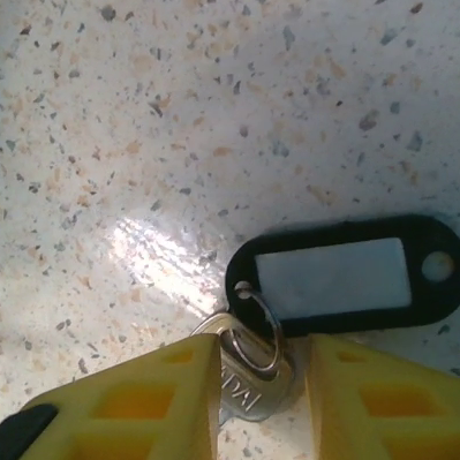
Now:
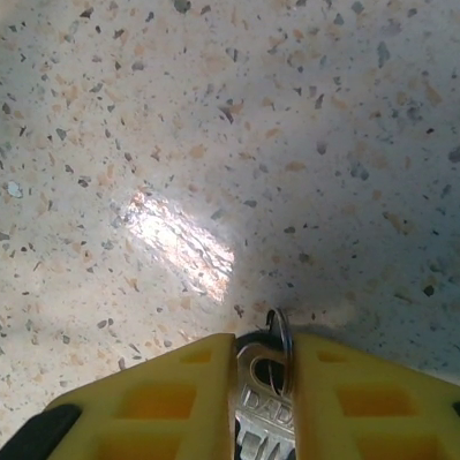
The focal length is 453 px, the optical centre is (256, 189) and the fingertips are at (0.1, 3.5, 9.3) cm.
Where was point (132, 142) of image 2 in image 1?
[74, 145]
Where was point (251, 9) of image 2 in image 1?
[169, 10]
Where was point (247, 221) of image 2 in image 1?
[184, 209]
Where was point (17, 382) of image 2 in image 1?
out of view
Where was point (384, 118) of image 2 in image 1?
[296, 96]
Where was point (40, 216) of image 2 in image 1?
out of view
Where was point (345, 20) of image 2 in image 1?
[251, 10]
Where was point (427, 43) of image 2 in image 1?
[326, 22]
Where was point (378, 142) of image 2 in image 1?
[294, 119]
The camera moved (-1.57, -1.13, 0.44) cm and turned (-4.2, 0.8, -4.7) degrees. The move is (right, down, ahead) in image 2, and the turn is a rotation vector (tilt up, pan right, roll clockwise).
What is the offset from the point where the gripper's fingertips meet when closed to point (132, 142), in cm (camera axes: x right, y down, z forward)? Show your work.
In image 1: (74, 145)
Lens distortion: small
Corrected for the turn = (74, 145) rotated by (4.2, -0.8, 4.7) degrees = (70, 96)
Disparity in x = 70 - 132 = -62 px
Pixels from centre = 70 - 256 = -186 px
Depth = (focal length · move right - pixels from centre · move ahead) / disparity = (453 · (-1.57) - (-186) · 0.44) / (-62) = (-711.21 - (-81.84)) / (-62) = -629.37 / (-62) = 10.2 cm
Right of the camera = (x - centre x) · depth / focal length = (132 - 256) · 10.2 / 453 = -2.8 cm
Down from the camera = (y - centre y) · depth / focal length = (142 - 189) · 10.2 / 453 = -1.1 cm
From the fingertips = (right, down, depth) - fingertips = (-2.8, -1.1, 10.2) - (0.1, 3.5, 9.3) = (-2.9, -4.6, 0.9) cm
Between the fingers? no
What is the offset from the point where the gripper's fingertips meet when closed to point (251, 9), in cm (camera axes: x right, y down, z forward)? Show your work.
In image 1: (169, 10)
Lens distortion: small
Corrected for the turn = (169, 10) rotated by (4.2, -0.8, 4.7) degrees = (176, -37)
Disparity in x = 176 - 251 = -75 px
Pixels from centre = 176 - 256 = -80 px
Depth = (focal length · move right - pixels from centre · move ahead) / disparity = (453 · (-1.57) - (-80) · 0.44) / (-75) = (-711.21 - (-35.2)) / (-75) = -676.01 / (-75) = 9.0 cm
Right of the camera = (x - centre x) · depth / focal length = (251 - 256) · 9.0 / 453 = -0.1 cm
Down from the camera = (y - centre y) · depth / focal length = (9 - 189) · 9.0 / 453 = -3.6 cm
From the fingertips = (right, down, depth) - fingertips = (-0.1, -3.6, 9.0) - (0.1, 3.5, 9.3) = (-0.2, -7.1, -0.3) cm
Between the fingers? no
